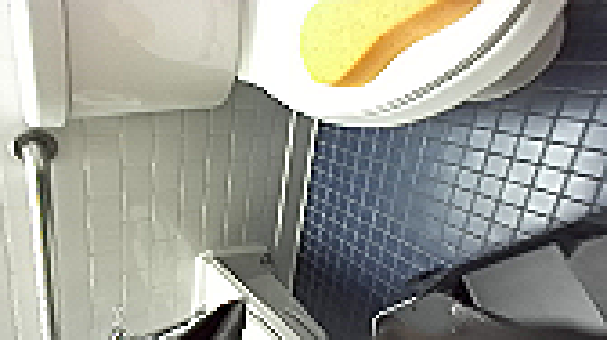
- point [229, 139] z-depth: 970 millimeters.
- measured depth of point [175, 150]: 864 millimeters.
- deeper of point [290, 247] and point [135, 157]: Point [290, 247].
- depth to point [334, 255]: 1136 millimeters.
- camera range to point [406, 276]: 923 millimeters.
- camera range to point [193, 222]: 970 millimeters.
